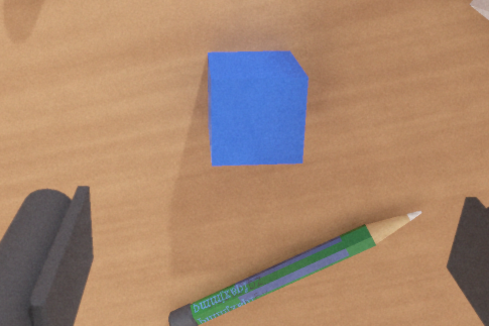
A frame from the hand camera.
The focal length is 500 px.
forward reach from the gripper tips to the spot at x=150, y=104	75 millimeters
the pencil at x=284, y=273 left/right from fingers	Right: 16 millimeters
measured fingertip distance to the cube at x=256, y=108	51 millimeters
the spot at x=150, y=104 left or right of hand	Left
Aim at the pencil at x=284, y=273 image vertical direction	Down
